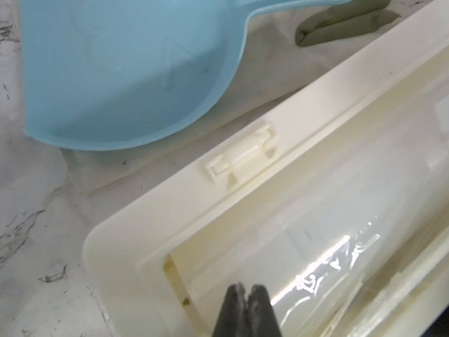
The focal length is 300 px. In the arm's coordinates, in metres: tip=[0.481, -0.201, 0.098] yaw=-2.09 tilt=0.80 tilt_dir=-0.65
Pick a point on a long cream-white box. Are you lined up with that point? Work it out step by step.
Long cream-white box: at (226, 204)
Going straight down, the gripper lands at: (241, 297)
Error right in the picture ≈ -0.005 m
Error up in the picture ≈ 0.026 m
Picture right, in the arm's axes = (cos(yaw), sin(yaw)) = (cos(-2.09), sin(-2.09)) = (-0.496, -0.868)
Picture up, in the arm's axes = (-sin(yaw), cos(yaw)) = (0.868, -0.496)
Move = error right × picture right + error up × picture up = -0.005 × (-0.496, -0.868) + 0.026 × (0.868, -0.496) = (0.025, -0.009) m
Goal = tip + move = (0.481, -0.201) + (0.025, -0.009) = (0.506, -0.210) m
Distance to move = √(0.025² + (-0.009)²) = 0.027 m
Lined up (within 0.02 m)? 0.027 ≥ 0.02, so no
